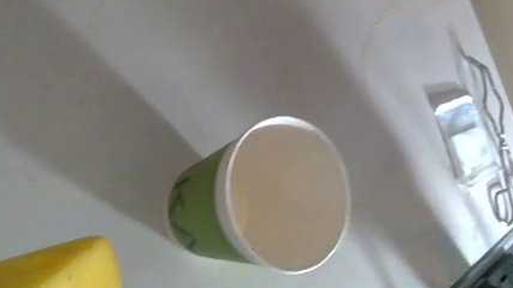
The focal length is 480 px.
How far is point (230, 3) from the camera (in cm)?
41.9
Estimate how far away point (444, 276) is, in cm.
50.0
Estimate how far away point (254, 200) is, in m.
0.351
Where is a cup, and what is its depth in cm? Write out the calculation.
Pixel: (263, 199)
Edges: (182, 174), (350, 206)
Span in pixels = √((350 − 182)² + (206 − 174)²) = 171 px
True span ≈ 11.0 cm
Distance from the camera = focal length × true span ÷ span in pixels = 480 × 11.0 ÷ 171 = 30.9 cm
